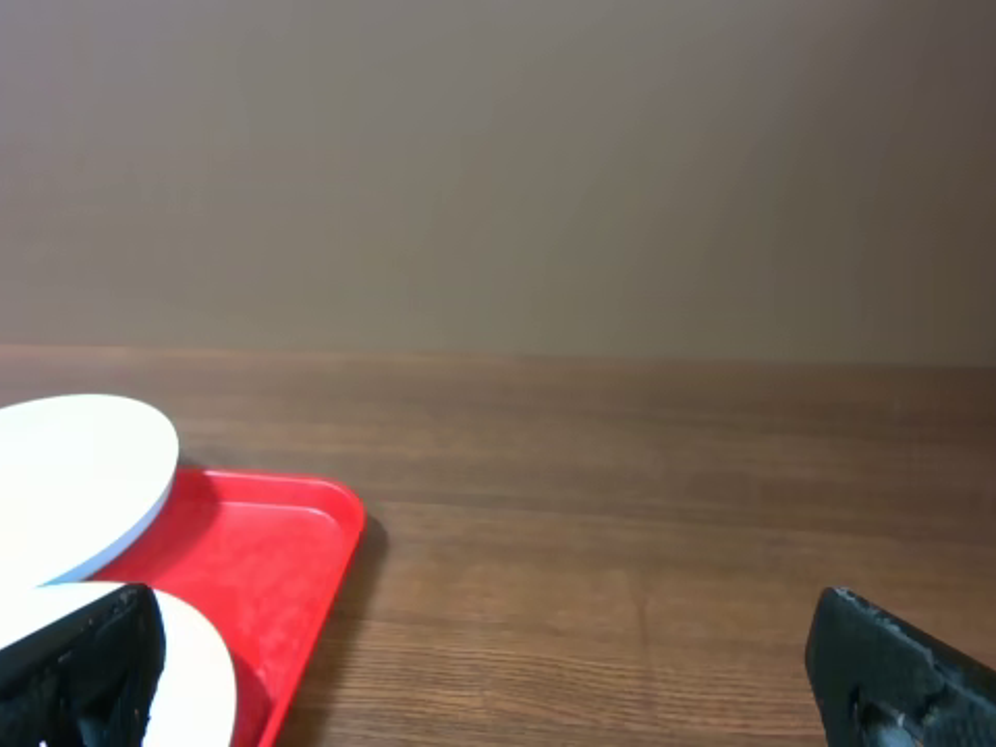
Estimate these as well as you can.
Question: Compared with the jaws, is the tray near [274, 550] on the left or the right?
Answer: Left for the tray near [274, 550].

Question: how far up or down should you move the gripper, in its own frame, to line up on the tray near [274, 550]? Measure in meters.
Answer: Shift 0.179 meters down.

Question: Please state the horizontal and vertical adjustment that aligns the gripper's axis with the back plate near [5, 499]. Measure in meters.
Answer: Shift 0.296 meters left and 0.170 meters down.

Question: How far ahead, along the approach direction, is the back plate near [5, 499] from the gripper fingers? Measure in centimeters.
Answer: I'd say 26.5 centimeters.

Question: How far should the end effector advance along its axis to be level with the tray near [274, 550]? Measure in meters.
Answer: It's 0.230 meters.

